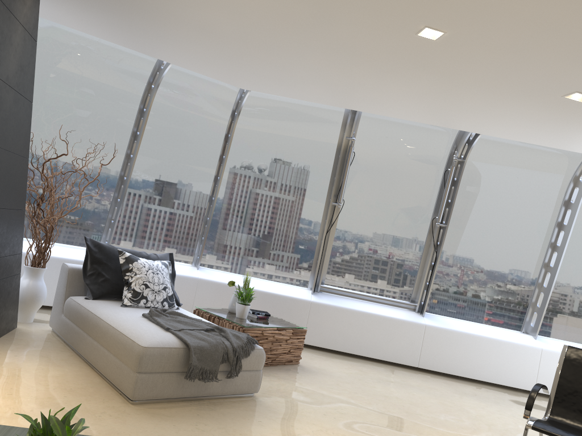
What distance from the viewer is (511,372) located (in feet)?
21.6

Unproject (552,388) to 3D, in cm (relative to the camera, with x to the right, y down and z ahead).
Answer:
(210, 137, 404)

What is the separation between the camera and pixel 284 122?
669cm

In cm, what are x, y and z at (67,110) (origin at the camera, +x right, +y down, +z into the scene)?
(-261, -126, 589)

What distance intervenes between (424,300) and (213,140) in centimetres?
359

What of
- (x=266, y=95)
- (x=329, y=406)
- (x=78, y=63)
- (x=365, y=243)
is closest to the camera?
(x=329, y=406)

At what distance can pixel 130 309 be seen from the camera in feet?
15.0

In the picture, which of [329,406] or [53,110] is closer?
[329,406]

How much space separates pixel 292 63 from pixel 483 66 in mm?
1605

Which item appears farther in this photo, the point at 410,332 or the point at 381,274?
the point at 381,274

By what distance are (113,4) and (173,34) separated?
56cm

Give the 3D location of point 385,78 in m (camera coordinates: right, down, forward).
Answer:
(0.82, -1.22, 4.38)

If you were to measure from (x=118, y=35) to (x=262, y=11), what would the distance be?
1786 millimetres

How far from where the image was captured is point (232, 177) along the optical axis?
697cm

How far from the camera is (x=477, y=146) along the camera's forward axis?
6.48m

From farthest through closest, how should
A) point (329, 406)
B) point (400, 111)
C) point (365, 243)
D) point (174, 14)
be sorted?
point (365, 243), point (400, 111), point (329, 406), point (174, 14)

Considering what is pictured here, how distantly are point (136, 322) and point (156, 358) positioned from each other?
61 centimetres

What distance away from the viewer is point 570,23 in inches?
115

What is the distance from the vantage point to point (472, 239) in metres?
6.89

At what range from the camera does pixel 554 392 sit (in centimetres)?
402

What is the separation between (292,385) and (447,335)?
2730 millimetres

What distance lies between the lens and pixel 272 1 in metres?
3.38
